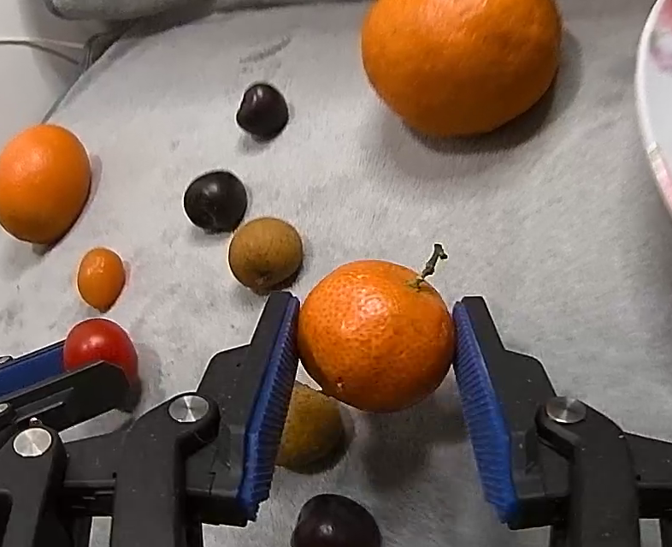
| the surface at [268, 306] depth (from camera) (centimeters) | 11.8 |
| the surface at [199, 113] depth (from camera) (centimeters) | 28.2 |
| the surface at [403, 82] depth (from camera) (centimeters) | 16.1 |
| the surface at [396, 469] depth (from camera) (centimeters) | 14.0 |
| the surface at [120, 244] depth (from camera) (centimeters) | 25.9 |
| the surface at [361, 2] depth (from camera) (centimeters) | 26.6 |
